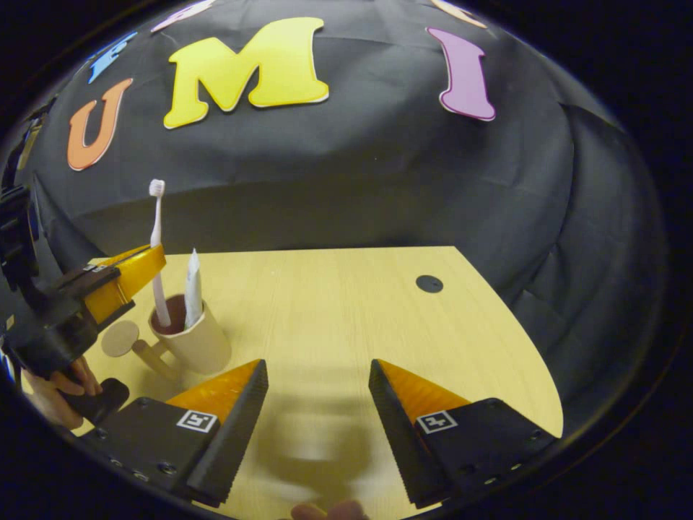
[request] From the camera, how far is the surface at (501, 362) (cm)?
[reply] 25.6 cm or so.
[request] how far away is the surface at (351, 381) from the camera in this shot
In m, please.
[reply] The camera is 0.241 m from the surface at (351, 381).
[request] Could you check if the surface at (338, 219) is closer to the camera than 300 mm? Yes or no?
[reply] No
